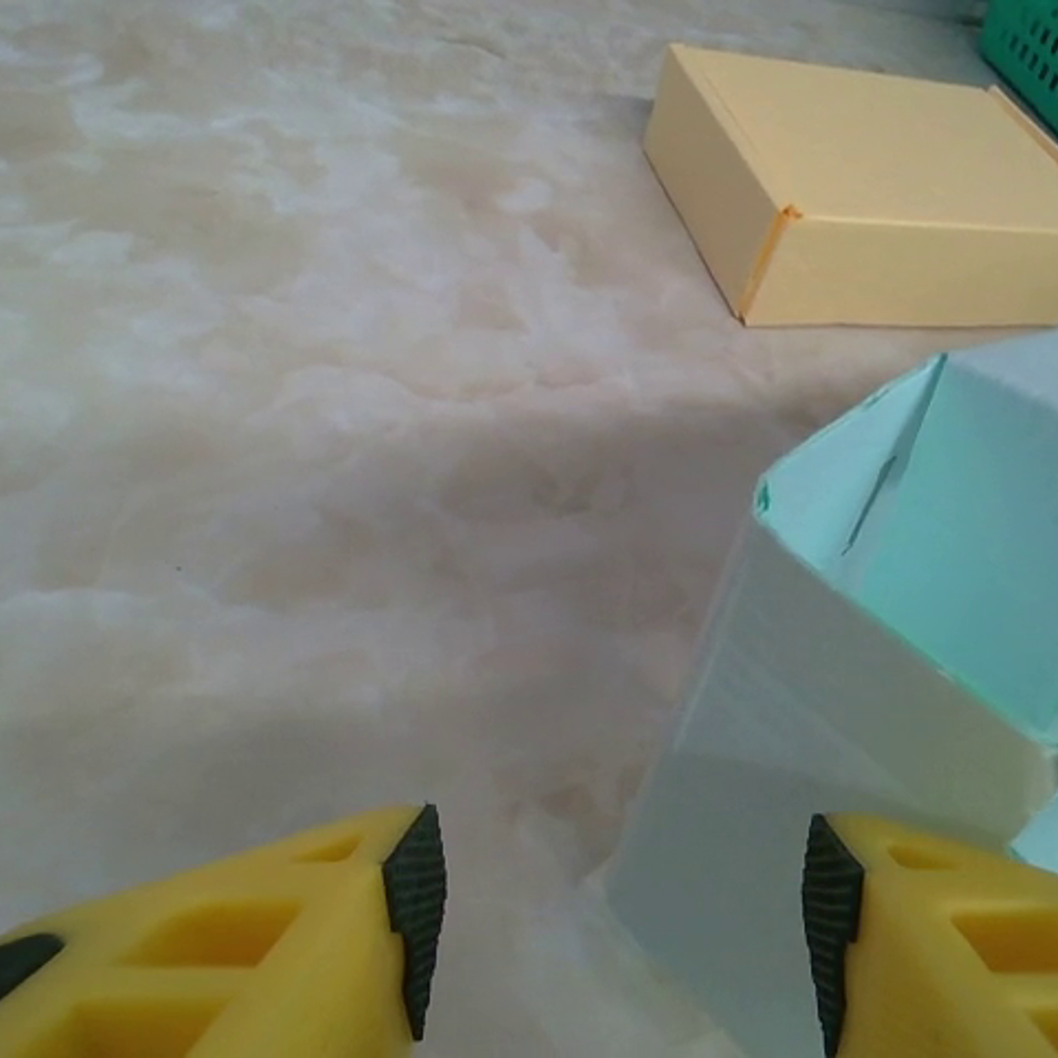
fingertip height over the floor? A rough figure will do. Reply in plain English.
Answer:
The drop is 0.07m.
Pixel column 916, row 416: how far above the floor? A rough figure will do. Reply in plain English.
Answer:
It's 0.10m up.
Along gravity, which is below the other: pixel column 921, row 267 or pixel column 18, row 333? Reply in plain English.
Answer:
It's pixel column 18, row 333.
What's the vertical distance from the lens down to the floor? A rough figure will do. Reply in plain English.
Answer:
It's 0.17m up.
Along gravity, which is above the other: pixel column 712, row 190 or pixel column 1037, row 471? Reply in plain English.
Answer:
It's pixel column 1037, row 471.
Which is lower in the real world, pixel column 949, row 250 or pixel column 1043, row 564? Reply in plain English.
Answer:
It's pixel column 949, row 250.
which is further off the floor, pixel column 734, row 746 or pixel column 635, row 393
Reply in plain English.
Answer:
Pixel column 734, row 746 is higher.
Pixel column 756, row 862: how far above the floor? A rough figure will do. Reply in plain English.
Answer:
Its height is 0.06m.
